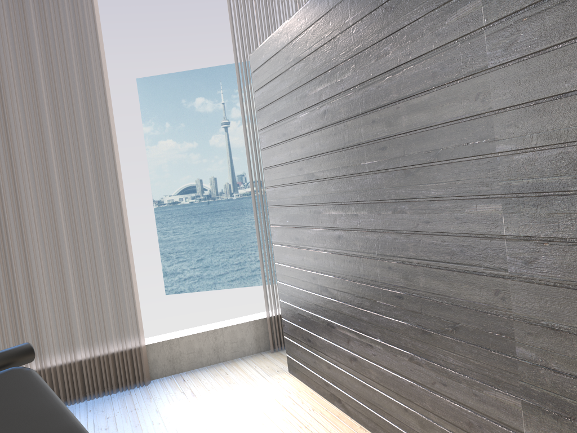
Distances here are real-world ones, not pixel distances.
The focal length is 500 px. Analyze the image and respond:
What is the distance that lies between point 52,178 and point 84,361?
1.22m

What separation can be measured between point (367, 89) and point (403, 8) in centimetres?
37

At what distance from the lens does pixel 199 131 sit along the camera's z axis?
33.1m

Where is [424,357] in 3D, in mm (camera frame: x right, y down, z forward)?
(541, 561, 1986)

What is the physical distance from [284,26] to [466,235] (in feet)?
5.42

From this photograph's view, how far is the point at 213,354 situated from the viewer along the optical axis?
3.75 metres

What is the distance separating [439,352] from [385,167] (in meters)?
0.75

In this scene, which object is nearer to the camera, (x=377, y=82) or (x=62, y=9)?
(x=377, y=82)

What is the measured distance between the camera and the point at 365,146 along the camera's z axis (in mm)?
2163

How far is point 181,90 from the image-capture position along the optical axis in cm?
3305

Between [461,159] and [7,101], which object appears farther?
[7,101]

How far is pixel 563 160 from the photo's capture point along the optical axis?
4.30 ft

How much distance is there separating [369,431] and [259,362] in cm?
134

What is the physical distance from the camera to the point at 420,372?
201 centimetres

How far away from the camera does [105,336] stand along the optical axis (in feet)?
11.1

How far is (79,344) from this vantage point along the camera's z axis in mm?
3308

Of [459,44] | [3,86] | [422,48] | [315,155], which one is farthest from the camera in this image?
[3,86]

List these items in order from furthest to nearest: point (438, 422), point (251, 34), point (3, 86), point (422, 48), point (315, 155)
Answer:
point (251, 34), point (3, 86), point (315, 155), point (438, 422), point (422, 48)

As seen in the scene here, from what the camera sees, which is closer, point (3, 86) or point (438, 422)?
point (438, 422)

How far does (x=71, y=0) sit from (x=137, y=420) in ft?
8.87

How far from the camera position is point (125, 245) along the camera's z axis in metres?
3.42

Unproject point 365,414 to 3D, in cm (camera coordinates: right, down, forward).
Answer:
(38, 98, 248)

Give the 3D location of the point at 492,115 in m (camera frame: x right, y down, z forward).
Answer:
(0.61, -0.30, 1.51)
